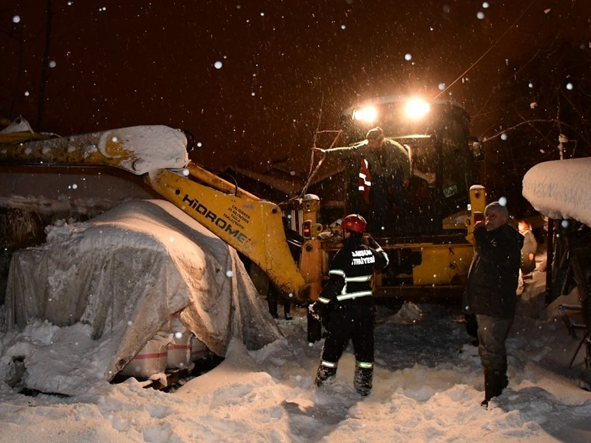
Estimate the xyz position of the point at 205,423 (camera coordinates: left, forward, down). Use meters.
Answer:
(0.72, 4.51, 1.61)

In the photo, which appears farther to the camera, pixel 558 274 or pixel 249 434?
pixel 558 274

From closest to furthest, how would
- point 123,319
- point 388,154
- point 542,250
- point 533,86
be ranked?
1. point 123,319
2. point 388,154
3. point 542,250
4. point 533,86

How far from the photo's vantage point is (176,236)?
6380mm

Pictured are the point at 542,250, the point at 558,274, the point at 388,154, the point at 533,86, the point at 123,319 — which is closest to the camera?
the point at 123,319

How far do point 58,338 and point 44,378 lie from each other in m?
0.50

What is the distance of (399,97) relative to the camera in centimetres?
924

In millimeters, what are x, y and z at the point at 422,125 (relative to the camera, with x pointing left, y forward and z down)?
(-2025, 9144, -1544)

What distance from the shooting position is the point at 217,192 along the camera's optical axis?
7.32 meters

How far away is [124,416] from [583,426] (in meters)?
3.47

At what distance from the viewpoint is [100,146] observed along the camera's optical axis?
268 inches

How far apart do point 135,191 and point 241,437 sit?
10374 millimetres

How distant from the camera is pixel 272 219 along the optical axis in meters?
7.42

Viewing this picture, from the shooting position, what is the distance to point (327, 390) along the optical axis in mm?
5908

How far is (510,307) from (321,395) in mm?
2029

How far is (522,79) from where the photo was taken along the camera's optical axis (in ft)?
90.3

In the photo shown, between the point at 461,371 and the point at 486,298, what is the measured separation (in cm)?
161

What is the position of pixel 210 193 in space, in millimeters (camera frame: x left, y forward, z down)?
(1098, 7306, -363)

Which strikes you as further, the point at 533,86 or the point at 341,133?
the point at 533,86

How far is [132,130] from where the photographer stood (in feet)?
22.5

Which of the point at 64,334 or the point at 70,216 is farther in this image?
the point at 70,216

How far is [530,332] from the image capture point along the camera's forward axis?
8264 millimetres

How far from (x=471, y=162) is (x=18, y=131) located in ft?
21.7
